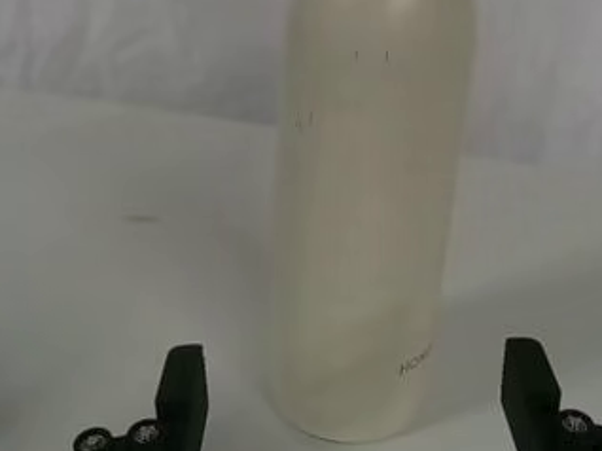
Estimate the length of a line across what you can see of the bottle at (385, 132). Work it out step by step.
Real size ≈ 6.5 cm
Edge pixels: (281, 122), (460, 140)
Apparent size = √((460 − 281)² + (140 − 122)²) = 180 px
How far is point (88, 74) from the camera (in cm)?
67.5
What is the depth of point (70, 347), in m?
0.340
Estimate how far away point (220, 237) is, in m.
0.436
